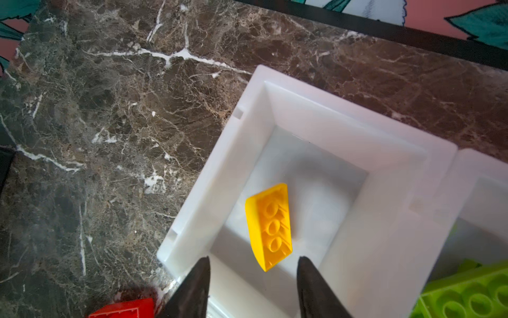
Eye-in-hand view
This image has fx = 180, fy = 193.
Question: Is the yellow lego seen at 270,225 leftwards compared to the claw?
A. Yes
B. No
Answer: B

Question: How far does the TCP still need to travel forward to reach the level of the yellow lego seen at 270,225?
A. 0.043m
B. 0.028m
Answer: A

